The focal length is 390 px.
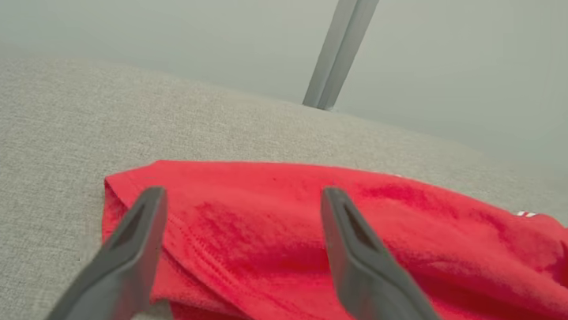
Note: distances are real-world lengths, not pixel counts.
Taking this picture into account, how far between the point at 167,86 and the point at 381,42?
1.450 feet

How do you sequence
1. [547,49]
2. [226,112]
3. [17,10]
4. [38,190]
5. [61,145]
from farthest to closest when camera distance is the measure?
[547,49], [17,10], [226,112], [61,145], [38,190]

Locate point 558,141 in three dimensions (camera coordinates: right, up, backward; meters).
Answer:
(0.581, 0.037, -0.891)

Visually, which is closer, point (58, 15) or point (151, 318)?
point (151, 318)

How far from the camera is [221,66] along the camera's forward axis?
68.1 centimetres

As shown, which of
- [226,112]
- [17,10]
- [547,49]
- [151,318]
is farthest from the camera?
[547,49]

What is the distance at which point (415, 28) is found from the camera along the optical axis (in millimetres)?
692

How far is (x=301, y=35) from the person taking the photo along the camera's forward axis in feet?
2.191

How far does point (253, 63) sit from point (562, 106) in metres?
0.629

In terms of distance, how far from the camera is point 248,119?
37.3cm

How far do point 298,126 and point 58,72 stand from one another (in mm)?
235

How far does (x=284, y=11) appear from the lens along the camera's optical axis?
63.9cm

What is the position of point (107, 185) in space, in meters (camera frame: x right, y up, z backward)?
(-0.112, -0.016, -0.234)

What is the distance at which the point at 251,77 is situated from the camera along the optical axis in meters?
0.702

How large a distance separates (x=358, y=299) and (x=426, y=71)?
73.0 cm

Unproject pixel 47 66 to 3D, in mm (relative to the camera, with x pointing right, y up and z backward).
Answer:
(-224, 90, -345)

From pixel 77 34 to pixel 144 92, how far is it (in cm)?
35.1

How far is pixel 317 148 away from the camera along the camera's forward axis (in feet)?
1.184

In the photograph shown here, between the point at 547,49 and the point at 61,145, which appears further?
the point at 547,49

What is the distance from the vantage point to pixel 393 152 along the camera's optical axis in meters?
0.401

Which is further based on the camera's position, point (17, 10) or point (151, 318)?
point (17, 10)

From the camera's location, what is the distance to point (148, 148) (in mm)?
286

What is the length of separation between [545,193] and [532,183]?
1.6 cm
